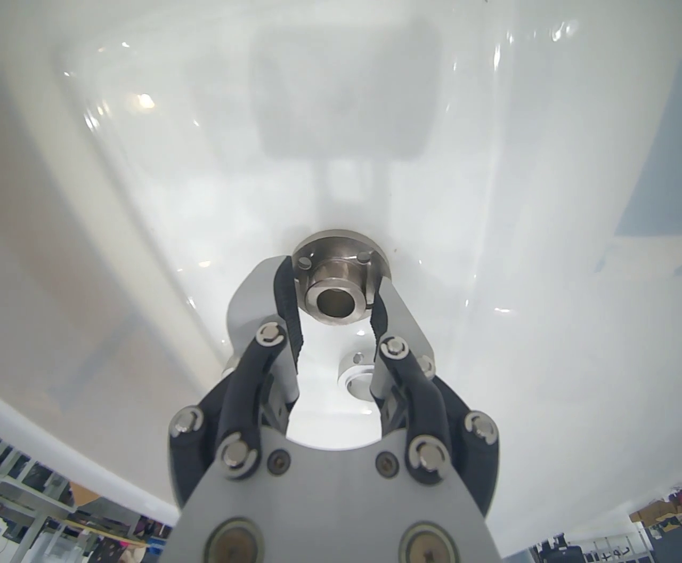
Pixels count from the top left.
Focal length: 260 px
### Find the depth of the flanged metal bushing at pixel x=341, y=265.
roughly 12.3 centimeters

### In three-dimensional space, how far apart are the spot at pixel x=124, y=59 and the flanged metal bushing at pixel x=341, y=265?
roughly 12.2 centimeters

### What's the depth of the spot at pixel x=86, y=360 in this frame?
roughly 13.9 centimeters

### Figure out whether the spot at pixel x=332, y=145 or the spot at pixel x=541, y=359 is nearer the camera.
the spot at pixel x=332, y=145

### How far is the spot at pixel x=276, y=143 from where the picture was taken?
roughly 10.6 centimeters

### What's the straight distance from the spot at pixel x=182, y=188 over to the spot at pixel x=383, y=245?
roughly 10.4 centimeters

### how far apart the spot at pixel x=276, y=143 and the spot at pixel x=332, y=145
roughly 2.4 centimeters

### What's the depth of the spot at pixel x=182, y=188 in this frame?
roughly 12.2 centimeters

